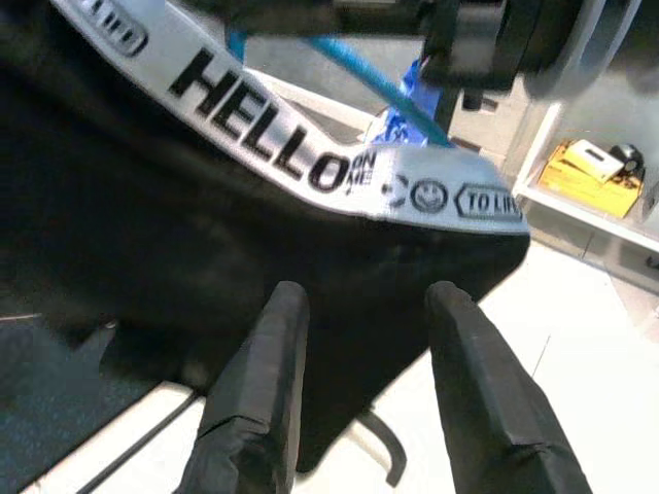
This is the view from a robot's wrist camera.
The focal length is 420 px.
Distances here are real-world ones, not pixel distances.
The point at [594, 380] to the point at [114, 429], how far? approx. 43.0in
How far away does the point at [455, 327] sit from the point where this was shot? approx. 3.2in
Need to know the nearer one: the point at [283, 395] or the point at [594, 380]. the point at [283, 395]
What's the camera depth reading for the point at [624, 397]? approx. 39.2in
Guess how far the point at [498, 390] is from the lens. approx. 2.6in
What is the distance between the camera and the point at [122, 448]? approx. 30.6in
